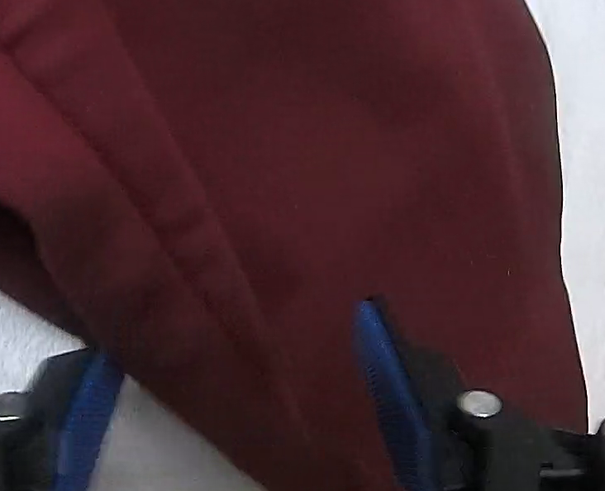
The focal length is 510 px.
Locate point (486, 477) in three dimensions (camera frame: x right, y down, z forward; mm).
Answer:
(27, 34, 66)

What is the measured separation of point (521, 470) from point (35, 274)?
108 mm

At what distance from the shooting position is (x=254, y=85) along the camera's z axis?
0.452ft

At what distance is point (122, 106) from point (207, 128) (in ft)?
0.086

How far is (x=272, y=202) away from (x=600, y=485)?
4.40 inches

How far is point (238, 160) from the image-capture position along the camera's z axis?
13.8 cm

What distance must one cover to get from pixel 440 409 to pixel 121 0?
118 millimetres

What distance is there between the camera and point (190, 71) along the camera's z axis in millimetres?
126

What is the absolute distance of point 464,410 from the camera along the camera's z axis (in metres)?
0.081

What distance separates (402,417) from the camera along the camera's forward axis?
9.0 cm

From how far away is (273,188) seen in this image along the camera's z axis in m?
0.145

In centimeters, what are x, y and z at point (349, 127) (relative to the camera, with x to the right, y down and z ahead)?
(1.5, -3.7, 15.8)

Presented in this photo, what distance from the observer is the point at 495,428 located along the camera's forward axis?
76 millimetres

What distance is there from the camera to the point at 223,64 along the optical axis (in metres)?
0.131

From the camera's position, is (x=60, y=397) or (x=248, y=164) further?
(x=248, y=164)
